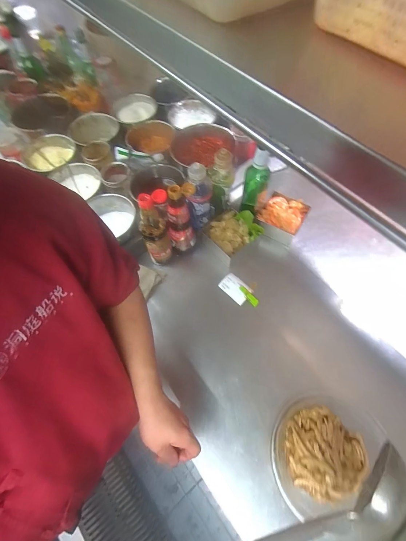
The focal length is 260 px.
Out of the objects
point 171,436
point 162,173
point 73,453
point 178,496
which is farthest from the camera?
point 178,496

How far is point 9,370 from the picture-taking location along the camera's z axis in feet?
0.75

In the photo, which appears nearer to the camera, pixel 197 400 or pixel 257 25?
pixel 257 25

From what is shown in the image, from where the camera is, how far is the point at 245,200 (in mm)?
772

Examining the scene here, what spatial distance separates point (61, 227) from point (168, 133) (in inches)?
29.75

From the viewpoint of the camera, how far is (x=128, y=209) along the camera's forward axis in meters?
0.76

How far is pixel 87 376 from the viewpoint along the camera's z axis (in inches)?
12.30

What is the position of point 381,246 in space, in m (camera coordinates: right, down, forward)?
(0.499, -0.068, 0.731)

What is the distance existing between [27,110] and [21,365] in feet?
3.89

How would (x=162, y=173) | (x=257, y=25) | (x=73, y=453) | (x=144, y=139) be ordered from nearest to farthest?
(x=257, y=25) → (x=73, y=453) → (x=162, y=173) → (x=144, y=139)

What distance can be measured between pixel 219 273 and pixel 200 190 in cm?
22.6

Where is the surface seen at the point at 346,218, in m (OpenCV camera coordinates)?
(0.435, -0.158, 0.791)

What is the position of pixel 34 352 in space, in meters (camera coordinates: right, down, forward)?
(-0.161, 0.078, 0.249)

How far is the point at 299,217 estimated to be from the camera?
748 millimetres

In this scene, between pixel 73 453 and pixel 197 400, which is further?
pixel 197 400

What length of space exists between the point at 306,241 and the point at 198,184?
0.36 meters

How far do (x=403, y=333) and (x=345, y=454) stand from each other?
393mm

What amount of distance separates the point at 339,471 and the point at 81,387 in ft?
1.46

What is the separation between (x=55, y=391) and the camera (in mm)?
274

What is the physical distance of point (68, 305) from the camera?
281mm

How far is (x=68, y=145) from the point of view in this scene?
854 millimetres

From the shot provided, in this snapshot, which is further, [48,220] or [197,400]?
[197,400]

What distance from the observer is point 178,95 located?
0.97m
